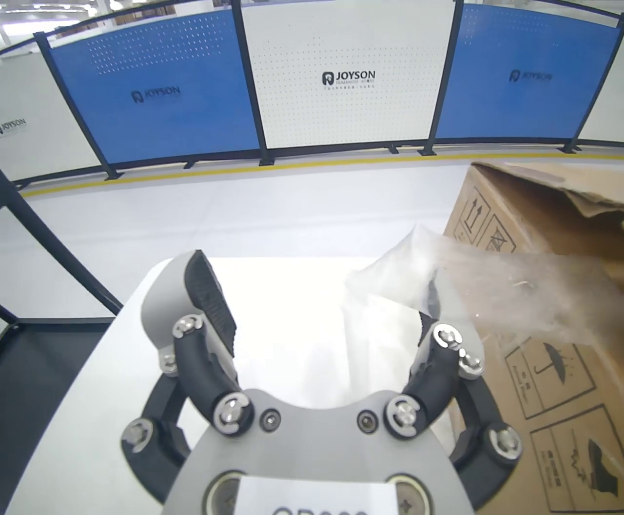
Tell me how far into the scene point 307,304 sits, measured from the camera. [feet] 1.0
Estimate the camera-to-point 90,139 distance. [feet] 6.0
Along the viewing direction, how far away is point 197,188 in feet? 5.9
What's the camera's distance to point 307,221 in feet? 4.7
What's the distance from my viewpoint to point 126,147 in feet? 6.3
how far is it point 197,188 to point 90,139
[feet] 3.5
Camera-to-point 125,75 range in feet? 5.1
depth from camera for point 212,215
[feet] 5.0
